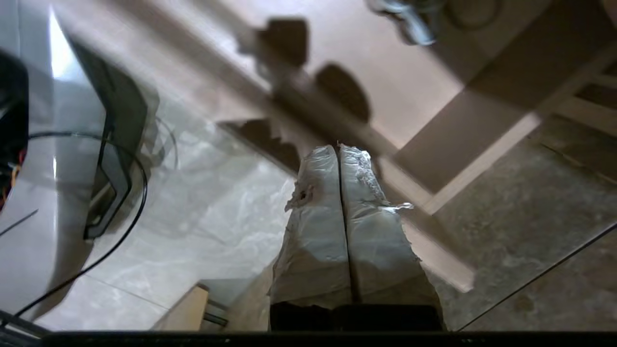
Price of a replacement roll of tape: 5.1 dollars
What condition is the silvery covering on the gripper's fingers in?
Wrinkled and torn
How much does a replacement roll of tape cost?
5.1 dollars
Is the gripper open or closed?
The gripper is closed, with its two fingers together.
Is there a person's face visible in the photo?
No, there isn't.
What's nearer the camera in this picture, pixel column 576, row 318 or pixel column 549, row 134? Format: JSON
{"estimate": "pixel column 576, row 318"}
